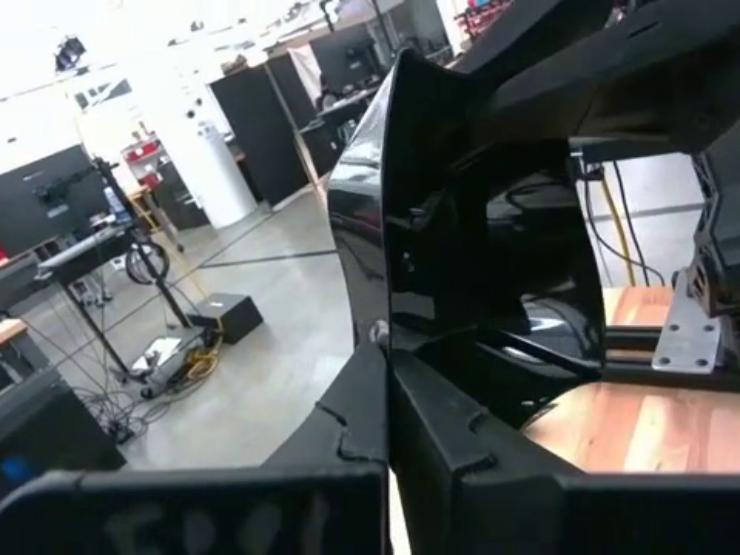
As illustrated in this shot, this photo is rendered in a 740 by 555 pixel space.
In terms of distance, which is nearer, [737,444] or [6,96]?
[737,444]

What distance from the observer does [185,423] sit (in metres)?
2.683

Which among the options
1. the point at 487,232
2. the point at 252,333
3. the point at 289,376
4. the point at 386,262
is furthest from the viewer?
the point at 252,333

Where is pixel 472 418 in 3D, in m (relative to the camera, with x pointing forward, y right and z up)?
(0.073, 0.015, -0.021)

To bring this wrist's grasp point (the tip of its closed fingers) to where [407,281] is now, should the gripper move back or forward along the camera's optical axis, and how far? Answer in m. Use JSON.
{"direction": "forward", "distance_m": 0.018}

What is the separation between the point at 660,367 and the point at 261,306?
3.456m

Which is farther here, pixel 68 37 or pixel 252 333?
pixel 68 37

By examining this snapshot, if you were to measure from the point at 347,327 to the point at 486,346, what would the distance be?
2.803 m

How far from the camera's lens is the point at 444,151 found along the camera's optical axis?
5.11 inches

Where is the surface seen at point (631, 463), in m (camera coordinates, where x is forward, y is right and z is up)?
(0.442, 0.228, -0.162)

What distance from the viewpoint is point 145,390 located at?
121.26 inches

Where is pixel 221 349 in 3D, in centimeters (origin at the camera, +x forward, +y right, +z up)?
(337.0, -102.2, -49.2)

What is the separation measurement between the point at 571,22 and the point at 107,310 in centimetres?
480.8

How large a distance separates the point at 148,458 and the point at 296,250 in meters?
2.383

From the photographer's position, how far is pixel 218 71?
5.155m

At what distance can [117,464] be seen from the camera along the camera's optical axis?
8.318 feet

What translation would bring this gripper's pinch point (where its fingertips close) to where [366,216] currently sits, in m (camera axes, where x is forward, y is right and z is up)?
(0.006, -0.006, 0.034)

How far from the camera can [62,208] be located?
2816mm

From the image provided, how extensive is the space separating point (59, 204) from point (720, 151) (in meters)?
3.193

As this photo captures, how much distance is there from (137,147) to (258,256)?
175.6 cm

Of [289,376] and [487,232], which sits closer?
[487,232]

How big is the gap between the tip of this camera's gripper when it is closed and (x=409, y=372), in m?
0.018

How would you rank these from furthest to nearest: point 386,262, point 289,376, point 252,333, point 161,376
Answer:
point 252,333 → point 161,376 → point 289,376 → point 386,262

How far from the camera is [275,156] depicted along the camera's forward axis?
214.26 inches

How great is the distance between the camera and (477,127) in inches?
5.15

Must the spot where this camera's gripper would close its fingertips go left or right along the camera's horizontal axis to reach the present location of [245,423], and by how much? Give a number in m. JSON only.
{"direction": "left", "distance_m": 0.630}

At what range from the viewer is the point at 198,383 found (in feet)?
10.047
